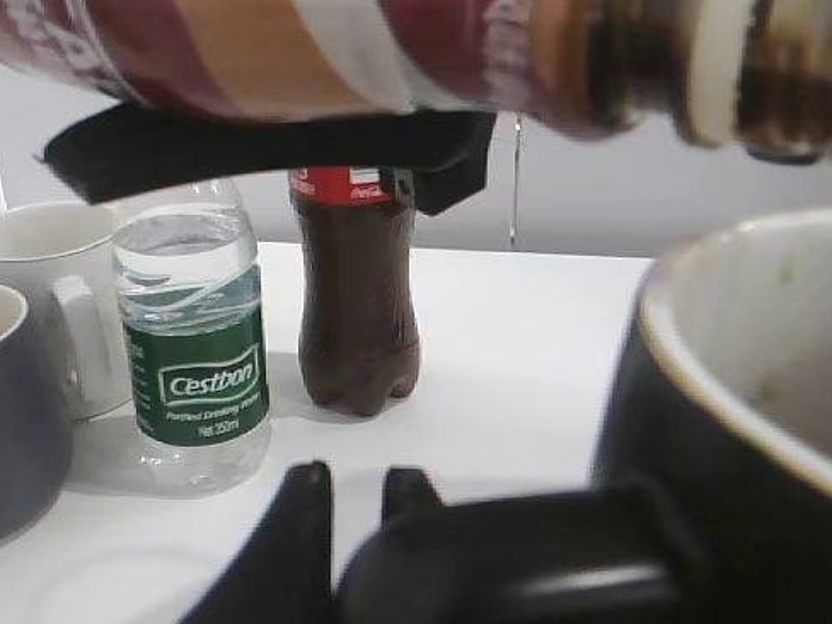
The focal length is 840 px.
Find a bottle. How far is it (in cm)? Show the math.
Position in the image: (186, 253)
Opposite edges: (128, 348), (261, 331)
Apparent size = sqrt((261 - 128)^2 + (348 - 331)^2) = 134 px
Actual size: about 5.5 cm
Depth = focal length * actual size / apparent size = 840 * 5.5 / 134 = 34.5 cm
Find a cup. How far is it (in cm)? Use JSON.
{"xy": [72, 278], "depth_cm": 38.8}
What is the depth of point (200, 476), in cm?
36.2
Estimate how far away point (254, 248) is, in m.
0.356
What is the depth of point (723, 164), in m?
0.583
